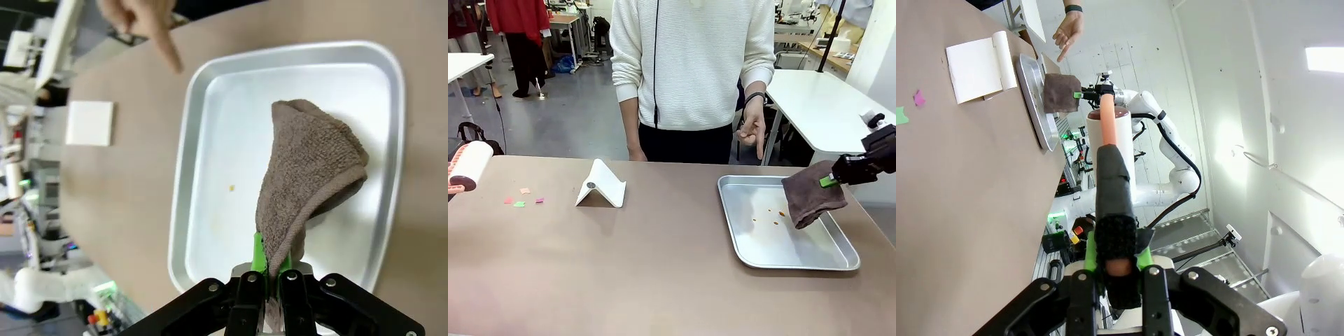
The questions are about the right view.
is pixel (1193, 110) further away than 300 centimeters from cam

yes

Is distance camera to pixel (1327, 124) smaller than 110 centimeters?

no

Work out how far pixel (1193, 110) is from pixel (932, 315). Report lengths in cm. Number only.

448.2

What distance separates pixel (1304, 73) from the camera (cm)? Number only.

158.8

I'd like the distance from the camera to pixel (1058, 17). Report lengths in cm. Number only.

346.3

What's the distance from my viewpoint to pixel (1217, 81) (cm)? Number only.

322.1

